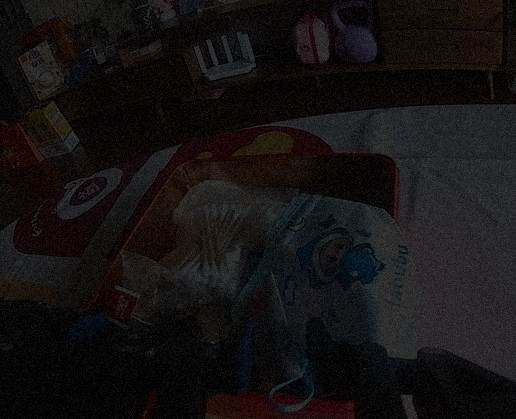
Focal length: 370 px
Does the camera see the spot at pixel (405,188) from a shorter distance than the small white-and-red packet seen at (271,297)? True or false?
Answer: False
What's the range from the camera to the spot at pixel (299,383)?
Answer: 143 mm
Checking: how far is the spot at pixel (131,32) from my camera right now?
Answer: 1695 mm
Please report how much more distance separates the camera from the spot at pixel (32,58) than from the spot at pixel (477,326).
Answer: 1489 mm
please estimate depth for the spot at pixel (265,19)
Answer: 1605 mm
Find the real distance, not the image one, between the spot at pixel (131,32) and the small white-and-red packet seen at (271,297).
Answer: 1937 mm
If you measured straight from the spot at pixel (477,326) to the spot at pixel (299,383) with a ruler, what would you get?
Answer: 130 mm
